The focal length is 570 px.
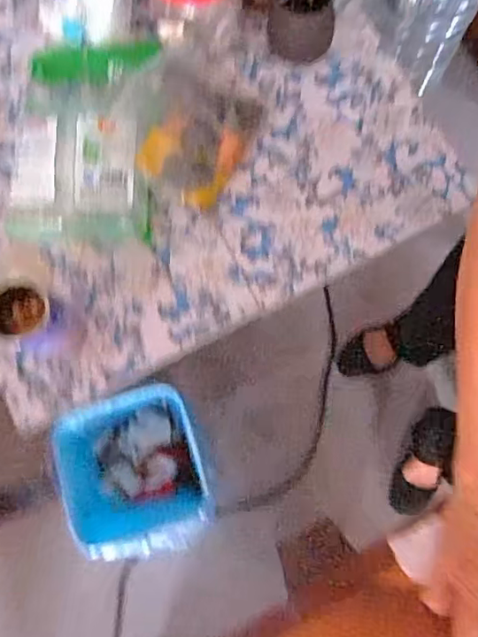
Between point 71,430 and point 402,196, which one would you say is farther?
point 71,430

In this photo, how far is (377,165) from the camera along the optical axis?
0.672 m

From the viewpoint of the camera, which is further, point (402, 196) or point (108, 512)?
point (108, 512)

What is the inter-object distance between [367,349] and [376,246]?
1.777ft

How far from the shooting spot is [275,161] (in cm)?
66.8

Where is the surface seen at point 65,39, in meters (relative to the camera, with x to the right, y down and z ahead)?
(-0.202, -0.326, 0.659)

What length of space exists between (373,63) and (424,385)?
0.668 metres

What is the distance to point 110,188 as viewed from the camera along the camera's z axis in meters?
0.631

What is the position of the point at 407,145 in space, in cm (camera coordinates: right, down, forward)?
(20.5, -21.1, 68.0)

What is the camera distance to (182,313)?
64.7cm

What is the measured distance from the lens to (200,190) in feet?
2.166

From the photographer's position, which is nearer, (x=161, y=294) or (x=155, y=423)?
(x=161, y=294)

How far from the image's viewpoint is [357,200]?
2.187 ft

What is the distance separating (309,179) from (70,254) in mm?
290

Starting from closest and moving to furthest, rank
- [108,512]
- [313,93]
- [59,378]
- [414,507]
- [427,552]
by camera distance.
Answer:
1. [427,552]
2. [59,378]
3. [313,93]
4. [108,512]
5. [414,507]

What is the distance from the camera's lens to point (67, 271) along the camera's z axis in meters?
0.643

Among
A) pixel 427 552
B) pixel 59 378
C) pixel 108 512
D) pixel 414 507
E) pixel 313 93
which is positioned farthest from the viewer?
pixel 414 507

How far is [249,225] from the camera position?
66.5 centimetres

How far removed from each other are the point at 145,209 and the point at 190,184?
6.0 cm

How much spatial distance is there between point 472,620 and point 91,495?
2.369 feet

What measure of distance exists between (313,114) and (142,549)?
0.693 m

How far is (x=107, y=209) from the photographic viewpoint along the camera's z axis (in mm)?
637

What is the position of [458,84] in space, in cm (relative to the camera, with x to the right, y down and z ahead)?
(51.7, -55.0, 130.9)
